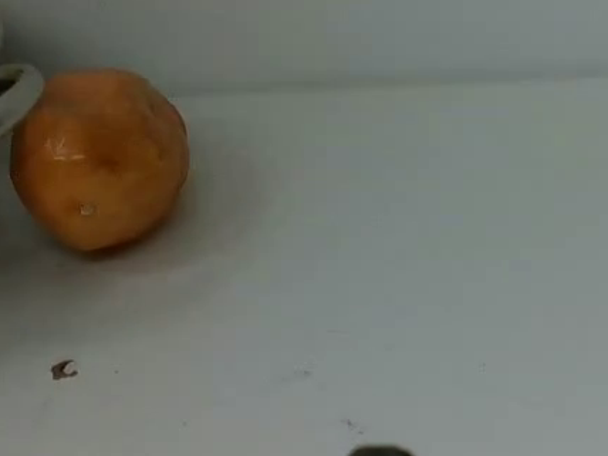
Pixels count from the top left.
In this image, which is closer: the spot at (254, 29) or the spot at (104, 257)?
It's the spot at (104, 257).
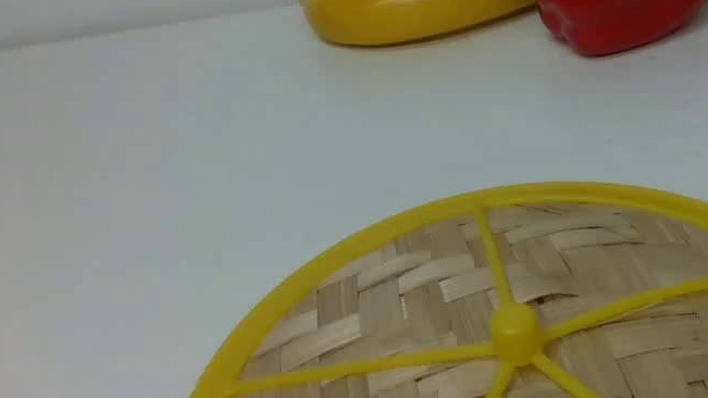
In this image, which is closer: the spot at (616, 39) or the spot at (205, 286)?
It's the spot at (205, 286).
